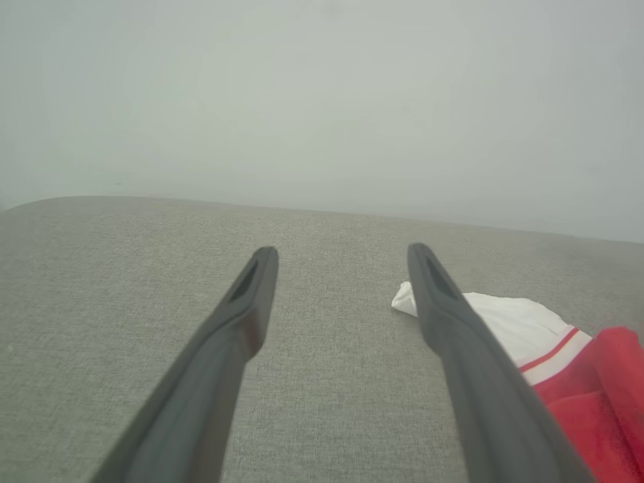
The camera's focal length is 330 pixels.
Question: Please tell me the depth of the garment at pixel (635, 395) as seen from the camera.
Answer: The camera is 16.0 cm from the garment at pixel (635, 395).

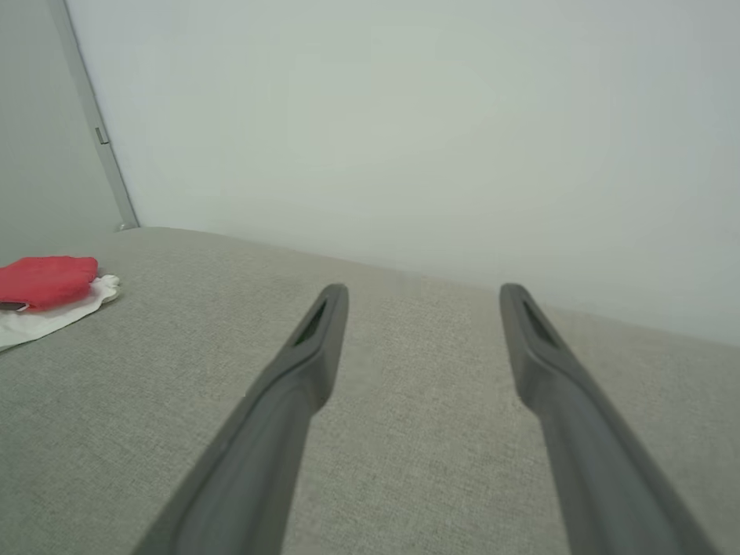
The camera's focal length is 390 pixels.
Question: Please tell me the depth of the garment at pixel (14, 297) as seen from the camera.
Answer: The camera is 40.6 cm from the garment at pixel (14, 297).

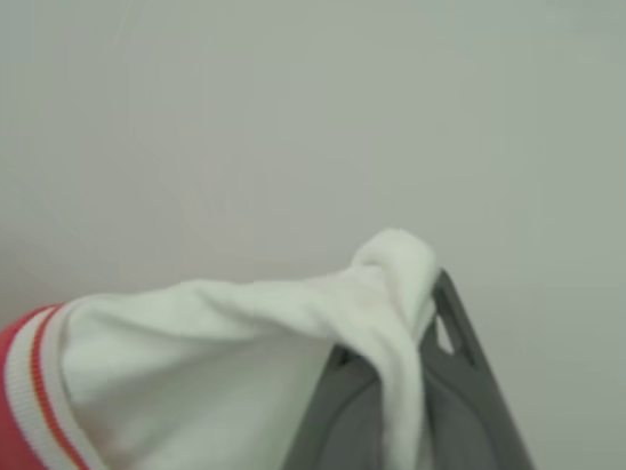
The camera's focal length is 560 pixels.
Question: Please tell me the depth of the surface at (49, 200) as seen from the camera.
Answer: The camera is 32.0 cm from the surface at (49, 200).

